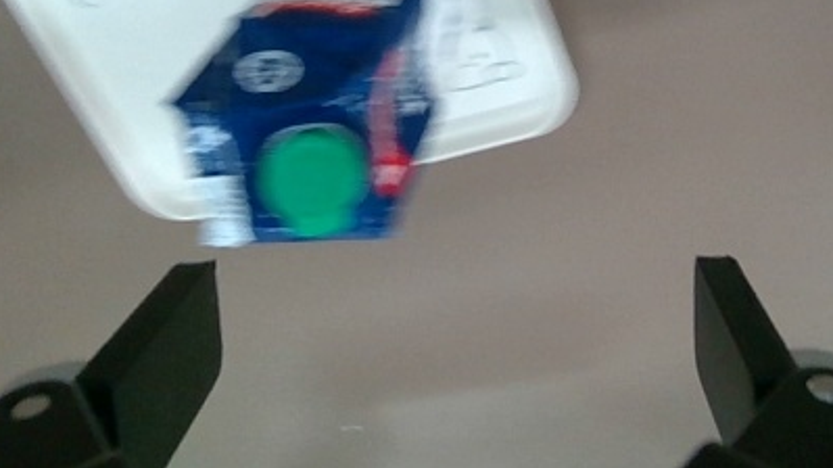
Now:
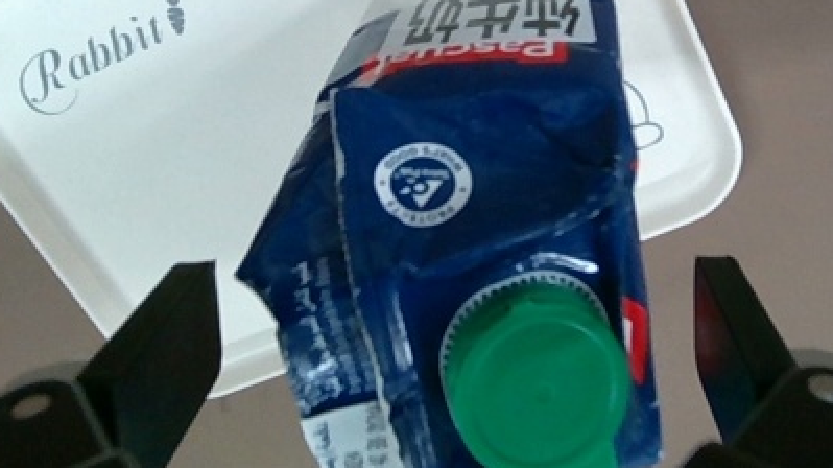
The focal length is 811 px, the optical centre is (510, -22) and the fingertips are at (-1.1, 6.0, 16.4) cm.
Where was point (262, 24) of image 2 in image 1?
out of view
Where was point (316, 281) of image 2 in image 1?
[212, 110]
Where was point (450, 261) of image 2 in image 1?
[275, 111]
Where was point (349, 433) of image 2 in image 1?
[218, 188]
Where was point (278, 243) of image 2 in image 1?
[195, 90]
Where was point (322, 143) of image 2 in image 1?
[228, 43]
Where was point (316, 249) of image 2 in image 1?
[217, 94]
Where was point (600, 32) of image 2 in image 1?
[407, 0]
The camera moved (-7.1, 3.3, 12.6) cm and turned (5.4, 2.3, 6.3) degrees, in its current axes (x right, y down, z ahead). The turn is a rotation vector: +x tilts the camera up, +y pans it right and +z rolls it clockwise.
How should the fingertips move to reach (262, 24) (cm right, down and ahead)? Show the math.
Same point in image 1: out of view, so can't triangulate
Depth ≈ 33.7 cm
Right of the camera = (x - centre x) * depth / focal length = (262 - 510) * 33.7 / 811 = -10.3 cm
Down from the camera = (y - centre y) * depth / focal length = (24 - (-22)) * 33.7 / 811 = 1.9 cm
From the fingertips = (right, down, depth) - fingertips = (-10.3, 1.9, 33.7) - (-1.1, 6.0, 16.4) = (-9.2, -4.1, 17.3) cm
Is that point where the fingertips would close? no
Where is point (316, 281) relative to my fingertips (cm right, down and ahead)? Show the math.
Same point in image 1: (212, 110)
Lens distortion: small
With the camera's turn undone = (212, 110) rotated by (-5.4, -2.3, -6.3) degrees = (189, 228)
Disparity in x = 189 - 316 = -127 px
Pixels from centre = 189 - 510 = -321 px
Depth = (focal length * move right - pixels from centre * move ahead) / disparity = (811 * (-7.1) - (-321) * 12.6) / (-127) = (-5758.1 - (-4044.6)) / (-127) = -1713.5 / (-127) = 13.5 cm
Right of the camera = (x - centre x) * depth / focal length = (316 - 510) * 13.5 / 811 = -3.2 cm
Down from the camera = (y - centre y) * depth / focal length = (281 - (-22)) * 13.5 / 811 = 5.0 cm
From the fingertips = (right, down, depth) - fingertips = (-3.2, 5.0, 13.5) - (-1.1, 6.0, 16.4) = (-2.1, -1.0, -2.9) cm
Is that point where the fingertips would close? maybe
